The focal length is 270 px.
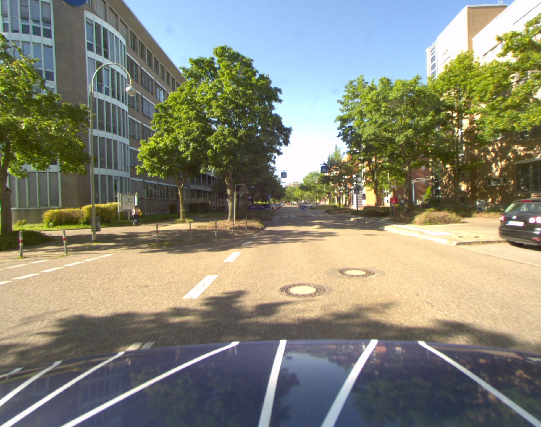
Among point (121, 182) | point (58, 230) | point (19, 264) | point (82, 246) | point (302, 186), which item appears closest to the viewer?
point (19, 264)

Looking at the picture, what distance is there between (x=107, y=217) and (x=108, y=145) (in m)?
9.30

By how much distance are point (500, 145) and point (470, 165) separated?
4.15m

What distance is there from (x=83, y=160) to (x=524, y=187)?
3000 cm

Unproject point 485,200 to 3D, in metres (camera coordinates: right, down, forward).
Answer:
(18.16, -1.08, 21.64)

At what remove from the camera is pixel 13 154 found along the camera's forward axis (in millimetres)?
13277

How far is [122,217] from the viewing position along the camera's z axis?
22959mm

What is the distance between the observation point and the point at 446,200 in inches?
1143

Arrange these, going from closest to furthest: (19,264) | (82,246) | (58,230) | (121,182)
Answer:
(19,264)
(82,246)
(58,230)
(121,182)

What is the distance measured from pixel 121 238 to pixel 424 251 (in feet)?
46.6

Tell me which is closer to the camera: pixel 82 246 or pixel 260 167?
pixel 82 246

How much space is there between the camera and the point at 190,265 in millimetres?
7957

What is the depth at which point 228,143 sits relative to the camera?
15.1 metres

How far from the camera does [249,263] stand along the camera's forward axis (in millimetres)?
7887

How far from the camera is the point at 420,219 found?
15.7 metres

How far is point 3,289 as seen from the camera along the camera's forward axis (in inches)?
248

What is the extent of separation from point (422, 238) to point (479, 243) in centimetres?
234

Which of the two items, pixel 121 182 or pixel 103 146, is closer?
pixel 103 146

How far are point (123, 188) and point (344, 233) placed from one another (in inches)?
934

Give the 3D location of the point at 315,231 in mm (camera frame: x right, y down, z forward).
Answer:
(2774, 1068, 16159)

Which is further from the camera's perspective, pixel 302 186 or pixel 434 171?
pixel 302 186

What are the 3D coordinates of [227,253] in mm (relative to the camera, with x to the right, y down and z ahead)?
(-1456, 1397, 9604)

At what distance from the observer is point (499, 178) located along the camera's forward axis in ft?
72.7
